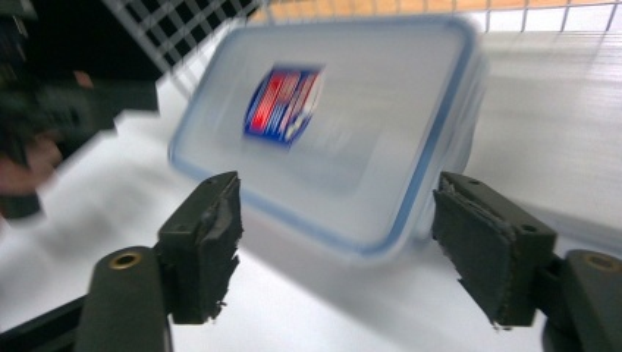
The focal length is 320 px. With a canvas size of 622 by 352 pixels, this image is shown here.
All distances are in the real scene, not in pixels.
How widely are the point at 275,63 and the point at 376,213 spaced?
117 mm

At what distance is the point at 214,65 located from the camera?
0.24 m

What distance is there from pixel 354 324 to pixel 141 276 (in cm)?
14.3

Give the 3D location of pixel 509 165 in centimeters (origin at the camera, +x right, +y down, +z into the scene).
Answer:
(11.8, -0.6, 18.8)

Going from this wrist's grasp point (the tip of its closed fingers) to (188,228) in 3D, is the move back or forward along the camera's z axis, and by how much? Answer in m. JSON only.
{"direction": "back", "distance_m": 0.042}

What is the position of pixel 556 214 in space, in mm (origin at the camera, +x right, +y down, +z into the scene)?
(127, 20, 163)

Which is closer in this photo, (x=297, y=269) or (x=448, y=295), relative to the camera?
(x=448, y=295)

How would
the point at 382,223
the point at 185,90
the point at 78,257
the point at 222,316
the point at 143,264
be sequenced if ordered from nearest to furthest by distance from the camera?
the point at 143,264 < the point at 382,223 < the point at 222,316 < the point at 78,257 < the point at 185,90

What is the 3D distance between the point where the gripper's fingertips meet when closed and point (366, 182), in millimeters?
40

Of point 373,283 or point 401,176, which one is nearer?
point 401,176

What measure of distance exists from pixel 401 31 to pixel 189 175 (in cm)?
15.9

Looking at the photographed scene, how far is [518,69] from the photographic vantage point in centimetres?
23.1

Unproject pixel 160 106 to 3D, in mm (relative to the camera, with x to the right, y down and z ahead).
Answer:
(-202, -94, 429)

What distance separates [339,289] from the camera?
0.628 feet

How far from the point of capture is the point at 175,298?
0.07m

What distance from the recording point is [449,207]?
0.09 meters

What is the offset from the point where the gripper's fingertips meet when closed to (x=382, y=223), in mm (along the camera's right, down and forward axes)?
(23, 15, 28)

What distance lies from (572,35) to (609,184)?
0.13 meters

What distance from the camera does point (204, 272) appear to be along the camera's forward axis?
7.2 cm

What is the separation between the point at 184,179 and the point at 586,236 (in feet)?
1.01

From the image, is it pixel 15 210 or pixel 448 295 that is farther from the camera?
pixel 15 210

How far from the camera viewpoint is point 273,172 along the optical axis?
7.00 inches

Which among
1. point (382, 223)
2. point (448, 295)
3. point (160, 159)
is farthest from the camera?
point (160, 159)

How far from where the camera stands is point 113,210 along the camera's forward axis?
321mm

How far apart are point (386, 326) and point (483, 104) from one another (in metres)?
0.16

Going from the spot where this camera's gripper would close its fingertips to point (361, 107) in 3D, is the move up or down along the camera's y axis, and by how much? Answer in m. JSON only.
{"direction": "up", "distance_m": 0.040}

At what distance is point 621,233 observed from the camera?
0.15 meters
